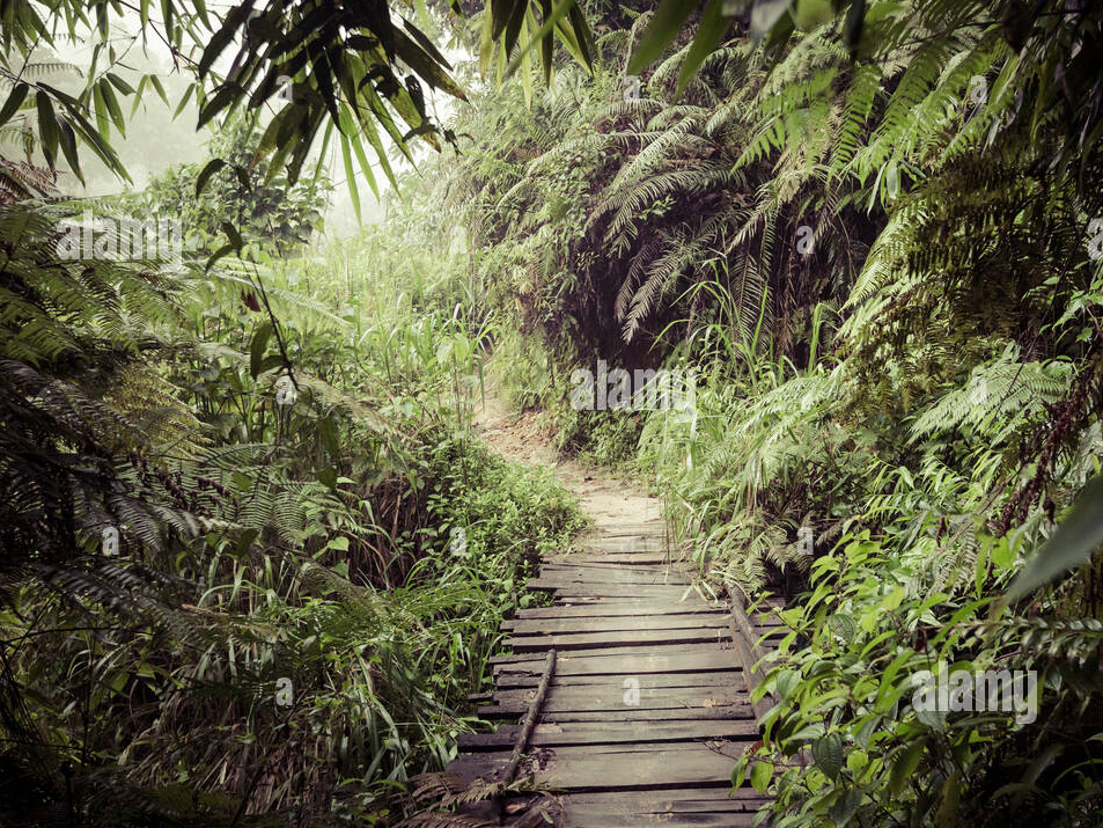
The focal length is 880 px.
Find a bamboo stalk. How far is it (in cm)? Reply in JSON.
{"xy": [517, 759], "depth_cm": 324.1}
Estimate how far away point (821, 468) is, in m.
4.770
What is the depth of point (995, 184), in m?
1.810
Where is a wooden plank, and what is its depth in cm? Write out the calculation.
Location: (616, 767)
Endpoints: (447, 769), (736, 760)
Span in the image = sqrt((736 - 447)^2 + (769 - 760)^2) = 289 px
Actual span: about 104.9 cm
Depth = focal length * actual span / span in the image = 880 * 104.9 / 289 = 319.4 cm
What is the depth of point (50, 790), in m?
1.880
